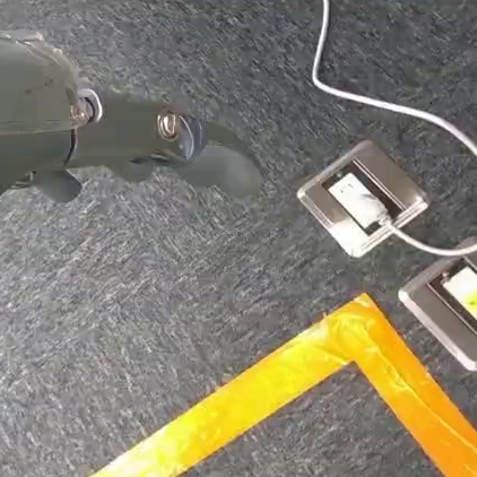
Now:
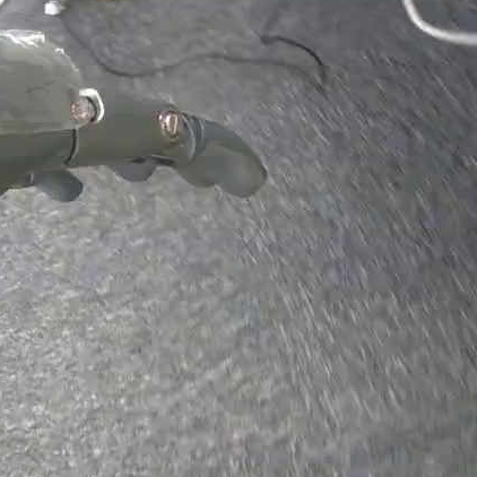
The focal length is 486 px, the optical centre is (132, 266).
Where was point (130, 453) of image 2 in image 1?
[28, 345]
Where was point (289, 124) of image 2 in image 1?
[88, 26]
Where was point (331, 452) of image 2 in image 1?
[183, 281]
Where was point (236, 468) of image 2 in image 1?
[115, 322]
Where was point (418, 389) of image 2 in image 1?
[233, 209]
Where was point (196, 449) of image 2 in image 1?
[80, 319]
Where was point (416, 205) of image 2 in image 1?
[201, 66]
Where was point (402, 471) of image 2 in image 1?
[236, 275]
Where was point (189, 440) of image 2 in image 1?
[72, 315]
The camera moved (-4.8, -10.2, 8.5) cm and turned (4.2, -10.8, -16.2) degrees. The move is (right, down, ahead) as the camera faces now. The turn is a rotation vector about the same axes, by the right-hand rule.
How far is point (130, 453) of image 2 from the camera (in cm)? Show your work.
Same point in image 1: (28, 345)
Lens distortion: small
Without the rotation = (28, 345) rotated by (-4.2, 10.8, 16.2) degrees = (97, 360)
Disparity in y = 360 − 453 = -93 px
Pixels from centre = 360 − 266 = 94 px
Depth = (focal length × move down − pixels from centre × move ahead) ÷ disparity = (486 × (-10.2) − 94 × 8.5) ÷ (-93) = (-4957.2 − 799) ÷ (-93) = -5756.2 ÷ (-93) = 61.9 cm
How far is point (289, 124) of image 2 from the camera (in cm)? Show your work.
Same point in image 1: (88, 26)
Lens distortion: small
Without the rotation = (88, 26) rotated by (-4.2, 10.8, 16.2) degrees = (241, 76)
Disparity in x = 241 − 289 = -48 px
Pixels from centre = 241 − 132 = 109 px
Depth = (focal length × move right − pixels from centre × move ahead) ÷ disparity = (486 × (-4.8) − 109 × 8.5) ÷ (-48) = (-2332.8 − 926.5) ÷ (-48) = -3259.3 ÷ (-48) = 67.9 cm
